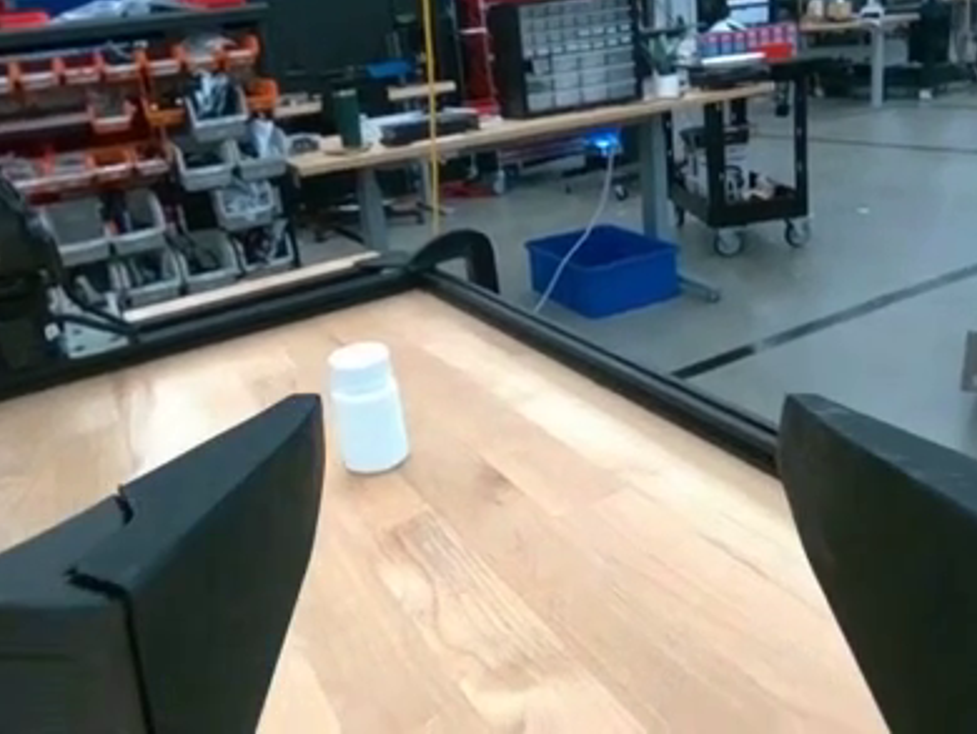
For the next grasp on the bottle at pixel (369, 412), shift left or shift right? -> left
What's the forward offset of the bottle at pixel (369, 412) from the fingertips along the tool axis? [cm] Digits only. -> 32.2
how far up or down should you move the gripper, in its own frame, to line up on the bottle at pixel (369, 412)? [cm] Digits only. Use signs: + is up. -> -17.9
